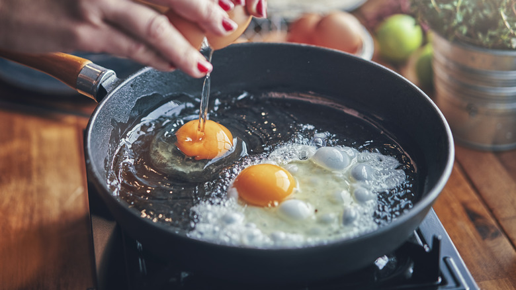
- What depth would a depth sensor at the camera report for the brown egg near (339, 32), in cm?
- The picture puts the brown egg near (339, 32) at a depth of 64.2 cm.
- distance camera the frying egg near (301, 203)
In cm, please.
- Looking through the camera, the frying egg near (301, 203) is about 42.2 cm away.
- What is the direct line distance between the frying egg near (301, 203) and the brown eggshell half near (234, 35), in cm?
- Straight-line distance, the frying egg near (301, 203) to the brown eggshell half near (234, 35): 11.0 cm.
- Give me the depth of the brown eggshell half near (234, 35). In cm, please.
- Measured from the camera, the brown eggshell half near (234, 35) is 41.1 cm away.
- How far does the camera sit from the point at (491, 214), in cm?
- Along the camera's viewing axis, the point at (491, 214) is 53.2 cm out.
- How far off is the point at (232, 162) from whoever took this picture, in cm?
- From the lens, the point at (232, 162) is about 47.0 cm away.
- Depth difference? the point at (303, 166) vs. the point at (101, 16). In cm, please.
- From the camera, the point at (303, 166) is more distant than the point at (101, 16) by 9.1 cm.
- Please determine how far apart the point at (491, 214) and the point at (101, 16) are. In cm, please.
- The distance from the point at (491, 214) to the point at (101, 16) is 33.4 cm.
